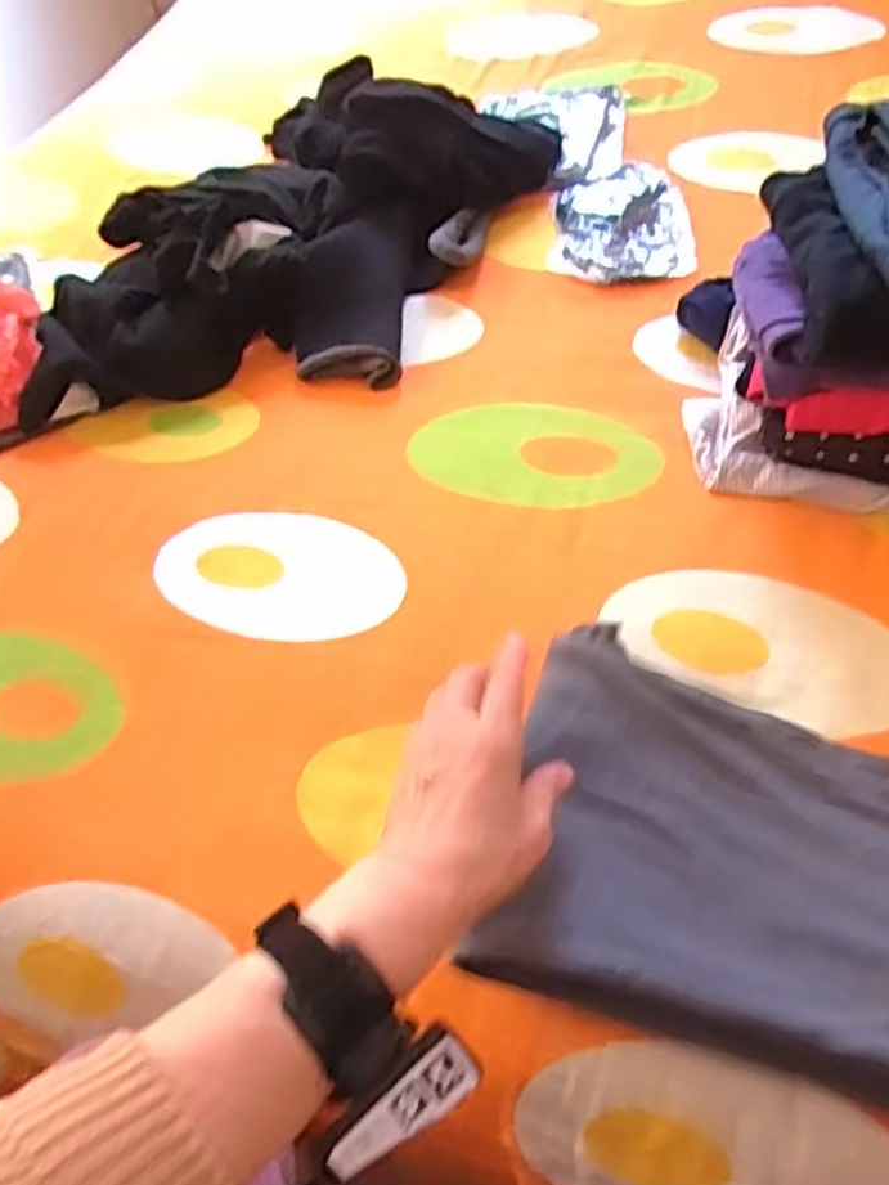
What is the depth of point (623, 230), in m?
0.84
